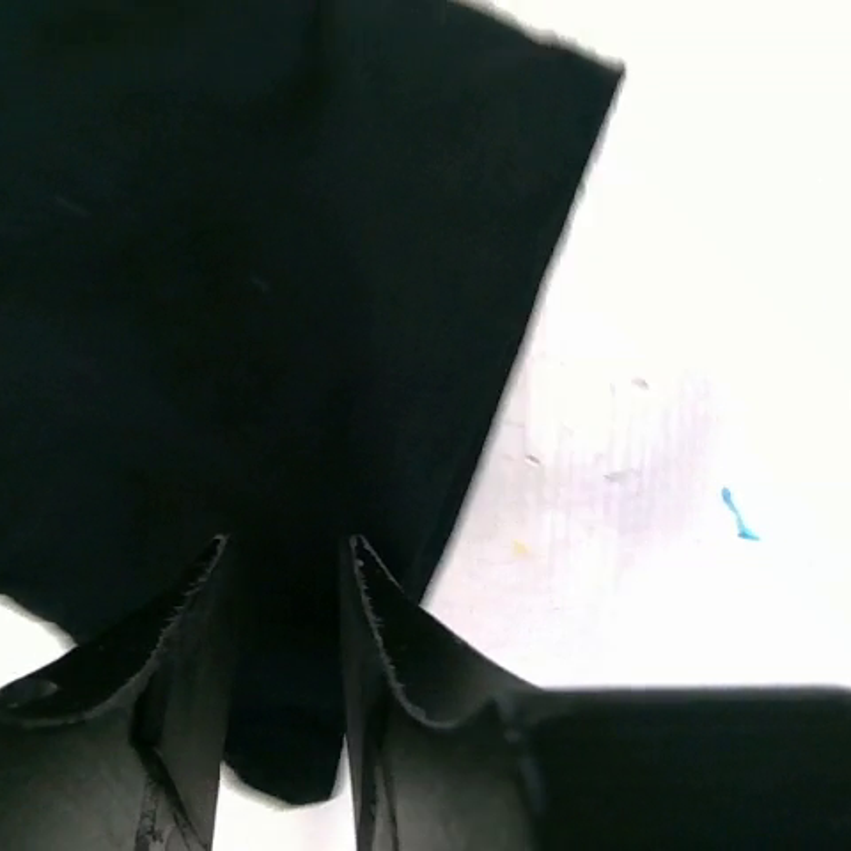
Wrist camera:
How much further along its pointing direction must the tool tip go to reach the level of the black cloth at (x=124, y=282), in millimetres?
Approx. 60 millimetres
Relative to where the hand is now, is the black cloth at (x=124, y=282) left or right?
Left
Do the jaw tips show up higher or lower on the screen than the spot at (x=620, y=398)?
Lower
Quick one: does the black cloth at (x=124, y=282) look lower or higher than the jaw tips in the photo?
Higher
